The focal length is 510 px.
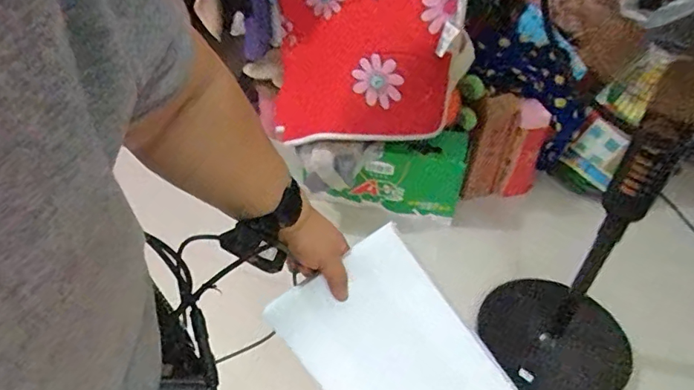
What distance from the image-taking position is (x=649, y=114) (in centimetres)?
93.7

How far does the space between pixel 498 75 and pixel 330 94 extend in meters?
0.600

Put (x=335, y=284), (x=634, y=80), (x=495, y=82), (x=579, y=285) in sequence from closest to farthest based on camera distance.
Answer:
(x=335, y=284) → (x=579, y=285) → (x=634, y=80) → (x=495, y=82)

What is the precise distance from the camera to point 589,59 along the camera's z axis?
169.1cm

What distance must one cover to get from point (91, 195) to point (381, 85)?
1.380 metres

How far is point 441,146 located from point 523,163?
15.95 inches

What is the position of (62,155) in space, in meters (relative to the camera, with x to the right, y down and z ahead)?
(-0.091, -0.012, 0.158)

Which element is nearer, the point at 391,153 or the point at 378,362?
the point at 378,362

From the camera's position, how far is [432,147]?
5.504 feet

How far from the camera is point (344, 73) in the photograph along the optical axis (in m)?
1.589

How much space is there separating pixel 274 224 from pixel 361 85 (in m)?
1.075

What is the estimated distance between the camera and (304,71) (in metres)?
1.686

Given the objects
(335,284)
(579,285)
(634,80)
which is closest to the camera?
(335,284)

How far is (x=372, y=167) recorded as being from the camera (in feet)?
5.536

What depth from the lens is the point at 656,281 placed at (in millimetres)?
1552

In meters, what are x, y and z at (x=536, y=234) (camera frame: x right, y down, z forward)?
(0.624, 0.132, 1.693)

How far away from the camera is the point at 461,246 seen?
5.607 feet

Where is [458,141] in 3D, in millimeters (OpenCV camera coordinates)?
(364, -172, 1674)

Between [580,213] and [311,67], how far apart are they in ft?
3.421

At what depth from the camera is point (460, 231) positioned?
1731 millimetres

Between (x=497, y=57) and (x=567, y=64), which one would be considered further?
(x=497, y=57)

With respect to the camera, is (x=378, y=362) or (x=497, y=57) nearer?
(x=378, y=362)

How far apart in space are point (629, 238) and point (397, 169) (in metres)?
0.739
